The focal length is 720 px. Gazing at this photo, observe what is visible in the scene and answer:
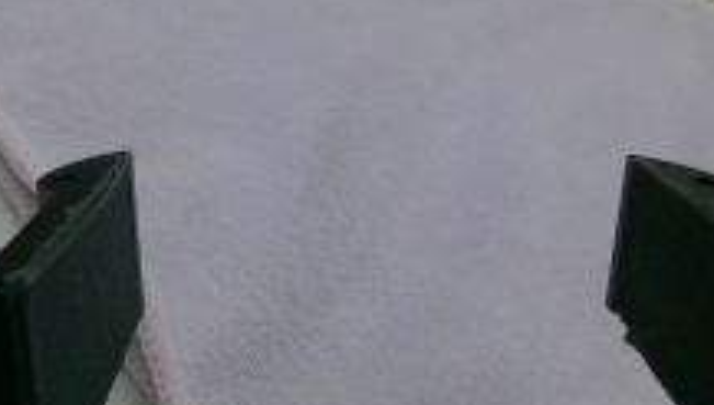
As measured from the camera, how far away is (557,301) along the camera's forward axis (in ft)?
0.653

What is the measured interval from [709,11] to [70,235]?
43.0 cm

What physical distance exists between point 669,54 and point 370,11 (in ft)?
0.531

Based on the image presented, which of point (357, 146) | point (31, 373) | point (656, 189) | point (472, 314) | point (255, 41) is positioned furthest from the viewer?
point (255, 41)

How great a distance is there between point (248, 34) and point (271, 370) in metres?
0.128

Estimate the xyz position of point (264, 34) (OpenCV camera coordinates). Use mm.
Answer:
(-32, -58, 242)

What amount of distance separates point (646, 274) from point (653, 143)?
20.1 cm

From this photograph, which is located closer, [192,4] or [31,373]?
[31,373]

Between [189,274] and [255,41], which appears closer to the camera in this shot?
[189,274]

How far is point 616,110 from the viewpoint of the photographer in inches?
11.43

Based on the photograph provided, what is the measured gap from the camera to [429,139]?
231 millimetres

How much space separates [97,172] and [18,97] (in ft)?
0.365

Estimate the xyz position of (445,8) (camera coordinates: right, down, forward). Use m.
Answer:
(0.037, -0.083, 0.305)

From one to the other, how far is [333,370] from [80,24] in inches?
5.20

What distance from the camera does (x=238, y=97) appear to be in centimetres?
21.3

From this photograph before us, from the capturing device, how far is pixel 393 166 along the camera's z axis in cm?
21.6

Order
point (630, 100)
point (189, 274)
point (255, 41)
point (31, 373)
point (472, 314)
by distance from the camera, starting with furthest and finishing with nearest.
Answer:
point (630, 100) > point (255, 41) > point (472, 314) > point (189, 274) > point (31, 373)

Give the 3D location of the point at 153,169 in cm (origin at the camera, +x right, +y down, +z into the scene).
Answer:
(-5.3, -0.9, 18.0)

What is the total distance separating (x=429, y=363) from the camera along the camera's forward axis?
16.8 centimetres

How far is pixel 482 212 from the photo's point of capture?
0.214m

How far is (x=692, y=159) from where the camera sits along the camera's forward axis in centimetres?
28.3

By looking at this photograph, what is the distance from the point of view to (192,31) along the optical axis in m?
0.229
